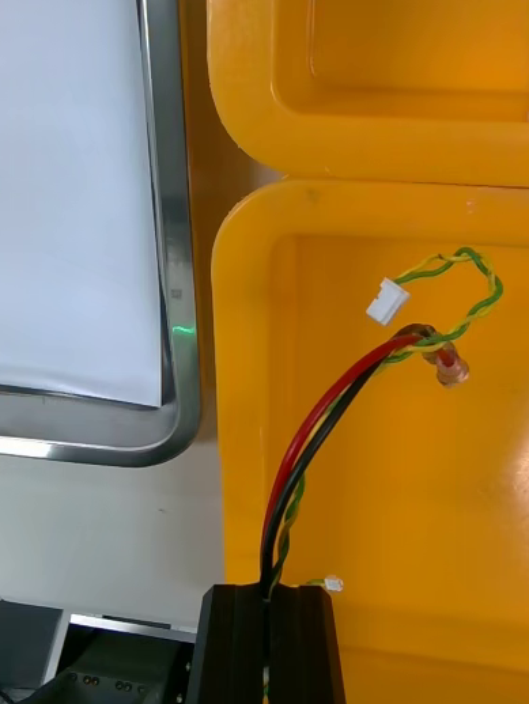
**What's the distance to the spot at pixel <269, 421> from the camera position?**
About 17.8 centimetres.

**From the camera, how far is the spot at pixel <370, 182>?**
About 13.5 centimetres.

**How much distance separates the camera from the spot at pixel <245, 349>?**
About 16.3 centimetres.

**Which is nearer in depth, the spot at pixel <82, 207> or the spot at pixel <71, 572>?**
The spot at pixel <82, 207>.

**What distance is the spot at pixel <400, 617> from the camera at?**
About 30.4 centimetres.

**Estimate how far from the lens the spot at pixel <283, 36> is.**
About 13.0 centimetres.

